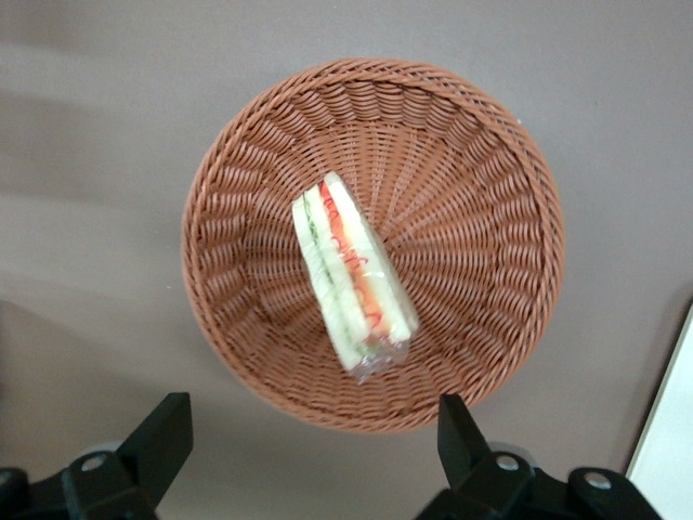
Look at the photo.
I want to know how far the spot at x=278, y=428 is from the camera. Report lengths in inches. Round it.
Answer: 17
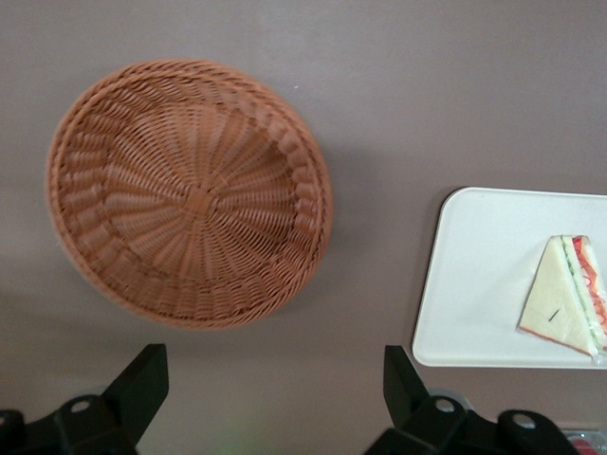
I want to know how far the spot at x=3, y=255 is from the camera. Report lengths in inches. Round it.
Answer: 18
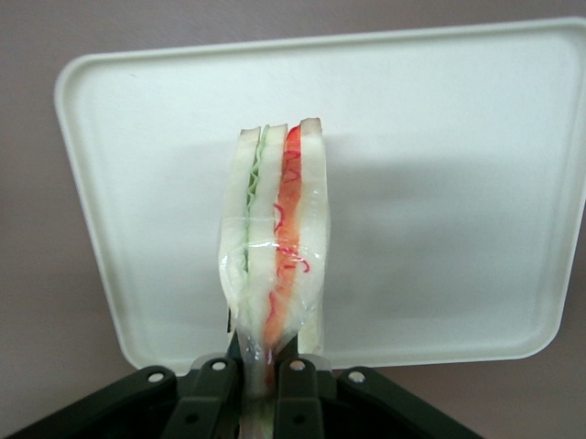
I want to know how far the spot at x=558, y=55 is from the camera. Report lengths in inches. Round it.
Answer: 10
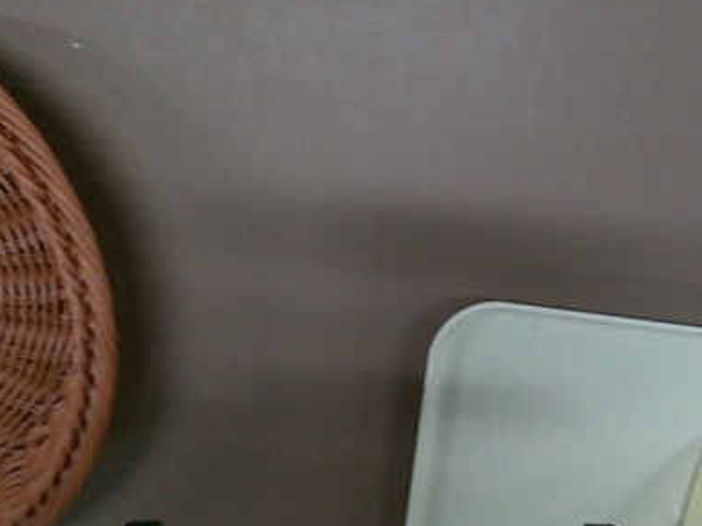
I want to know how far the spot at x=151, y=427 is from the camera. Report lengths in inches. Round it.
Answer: 15
